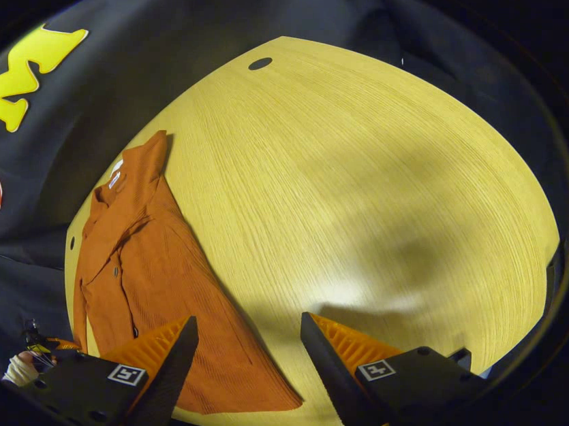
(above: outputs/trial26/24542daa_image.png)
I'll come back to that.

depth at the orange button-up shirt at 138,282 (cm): 24.6
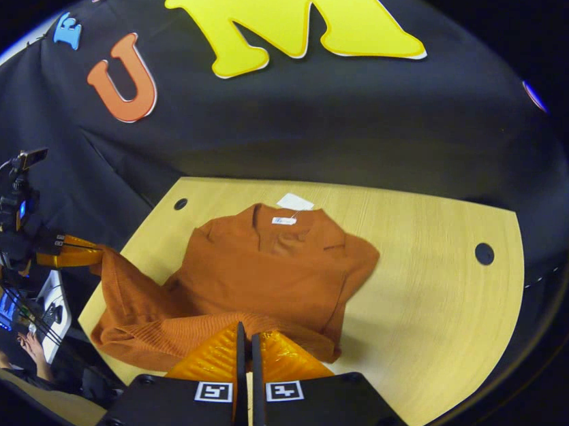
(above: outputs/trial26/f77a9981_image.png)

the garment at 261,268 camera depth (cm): 41.2
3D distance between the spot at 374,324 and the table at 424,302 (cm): 10.1
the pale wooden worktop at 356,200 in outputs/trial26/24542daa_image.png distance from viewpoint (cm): 18.1
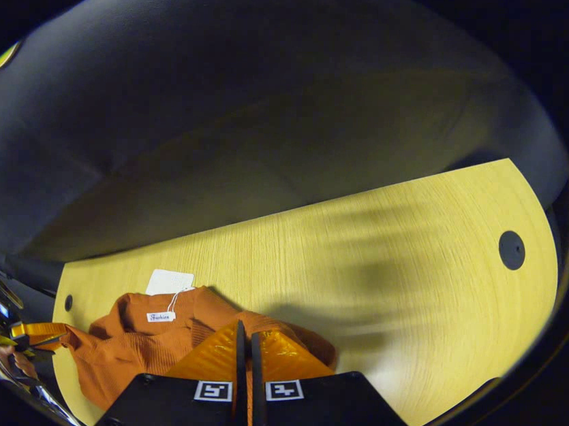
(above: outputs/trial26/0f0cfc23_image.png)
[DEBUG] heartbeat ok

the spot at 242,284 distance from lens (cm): 25.0
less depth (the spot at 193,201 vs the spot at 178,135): spot at 178,135
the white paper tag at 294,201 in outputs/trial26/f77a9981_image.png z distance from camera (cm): 54.5
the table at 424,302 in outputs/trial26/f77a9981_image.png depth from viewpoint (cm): 29.0
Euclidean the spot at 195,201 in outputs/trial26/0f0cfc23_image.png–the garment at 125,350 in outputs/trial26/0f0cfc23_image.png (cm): 26.9
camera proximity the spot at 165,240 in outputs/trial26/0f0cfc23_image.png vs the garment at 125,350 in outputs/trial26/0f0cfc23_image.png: garment at 125,350 in outputs/trial26/0f0cfc23_image.png
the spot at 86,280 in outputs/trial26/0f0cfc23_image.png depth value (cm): 34.4
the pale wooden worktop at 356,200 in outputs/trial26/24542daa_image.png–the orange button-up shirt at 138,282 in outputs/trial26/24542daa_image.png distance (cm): 30.1
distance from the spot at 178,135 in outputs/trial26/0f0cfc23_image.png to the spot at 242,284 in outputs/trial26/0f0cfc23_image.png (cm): 20.3
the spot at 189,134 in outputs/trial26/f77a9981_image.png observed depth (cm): 48.4
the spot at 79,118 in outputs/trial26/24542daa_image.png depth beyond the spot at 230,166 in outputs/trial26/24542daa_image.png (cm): 4.0
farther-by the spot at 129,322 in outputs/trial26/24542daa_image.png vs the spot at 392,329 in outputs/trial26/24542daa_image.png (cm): 9.1
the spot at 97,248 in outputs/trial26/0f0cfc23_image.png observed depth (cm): 29.4
